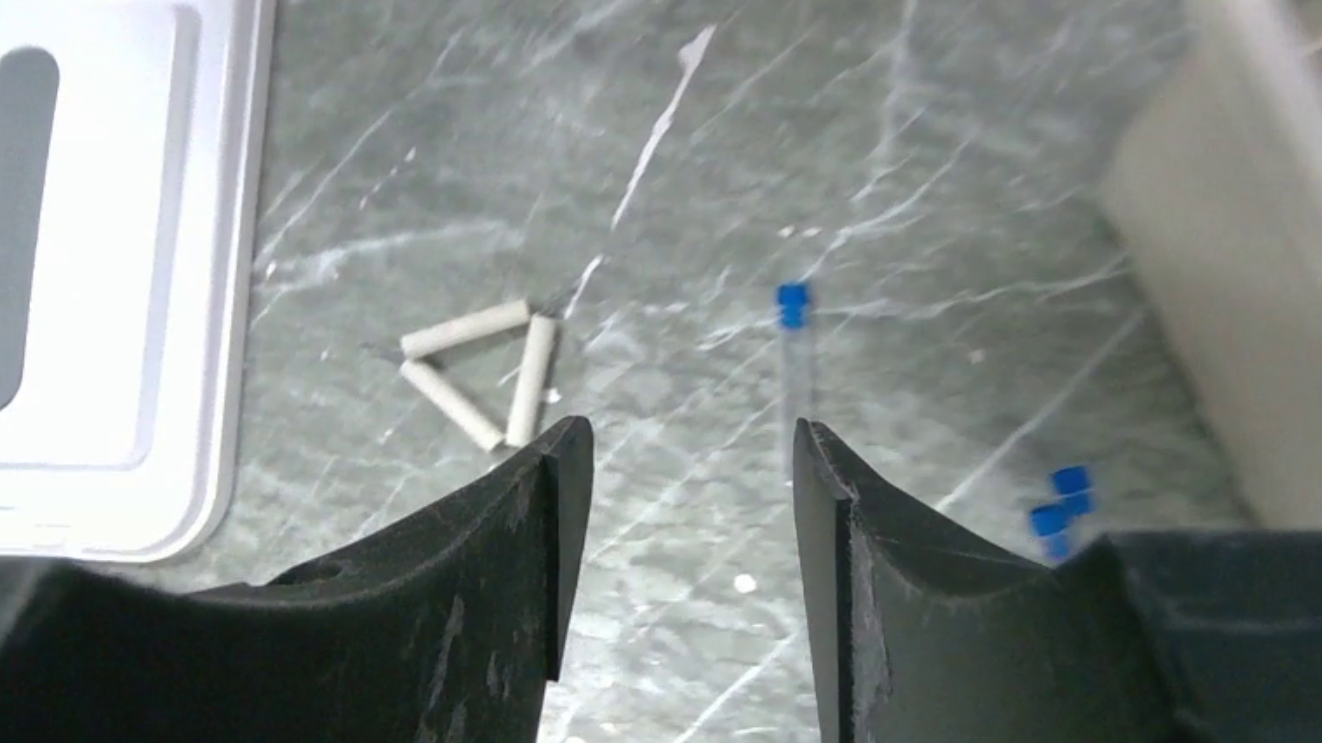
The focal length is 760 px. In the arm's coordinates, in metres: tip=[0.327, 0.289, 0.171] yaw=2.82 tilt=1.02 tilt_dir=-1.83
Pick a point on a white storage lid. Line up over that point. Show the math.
White storage lid: at (120, 18)
Spot straight below the gripper: (752, 447)
Gap right in the picture ≈ -0.293 m
Gap up in the picture ≈ 0.201 m
Picture right, in the arm's axes = (cos(yaw), sin(yaw)) = (cos(2.82), sin(2.82)) = (-0.949, 0.316)
Picture up, in the arm's axes = (-sin(yaw), cos(yaw)) = (-0.316, -0.949)
Move = gap right × picture right + gap up × picture up = -0.293 × (-0.949, 0.316) + 0.201 × (-0.316, -0.949) = (0.215, -0.283) m
Target = tip + move = (0.327, 0.289) + (0.215, -0.283) = (0.542, 0.006) m
Distance to move = √(0.215² + (-0.283)²) = 0.355 m
Already lined up (within 0.02 m)? 0.355 ≥ 0.02, so no
